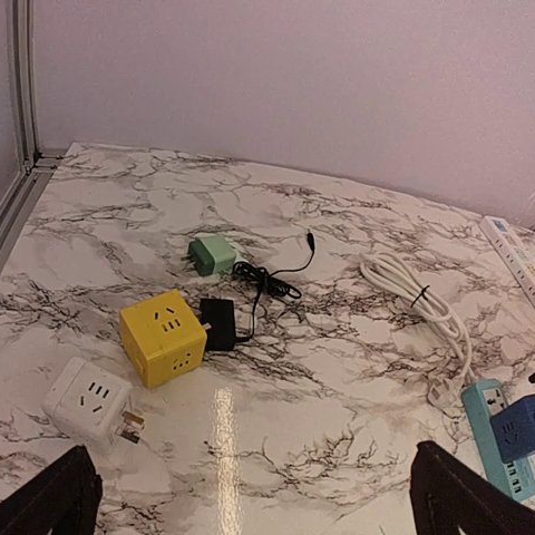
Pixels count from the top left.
The gap from the gripper tips to the blue plug is around 369 mm.
